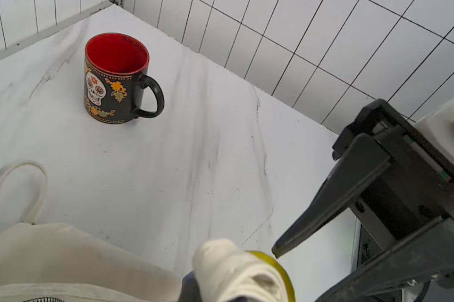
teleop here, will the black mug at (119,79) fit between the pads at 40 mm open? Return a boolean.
false
